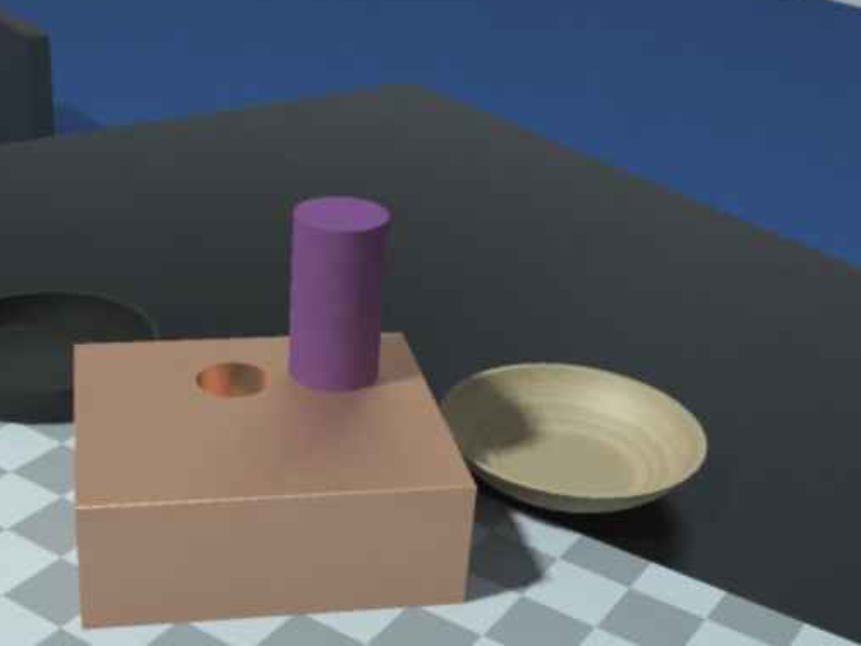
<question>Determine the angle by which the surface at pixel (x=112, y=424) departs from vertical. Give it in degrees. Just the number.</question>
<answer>90</answer>
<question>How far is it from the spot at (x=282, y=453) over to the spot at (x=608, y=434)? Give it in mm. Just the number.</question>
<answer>186</answer>
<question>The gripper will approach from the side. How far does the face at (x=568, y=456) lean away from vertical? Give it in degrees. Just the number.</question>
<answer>90</answer>
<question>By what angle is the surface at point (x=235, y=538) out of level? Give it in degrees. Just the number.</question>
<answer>90</answer>
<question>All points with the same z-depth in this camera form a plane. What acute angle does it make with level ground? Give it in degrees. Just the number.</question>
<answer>65</answer>
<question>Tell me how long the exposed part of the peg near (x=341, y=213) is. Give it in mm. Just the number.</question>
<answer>69</answer>
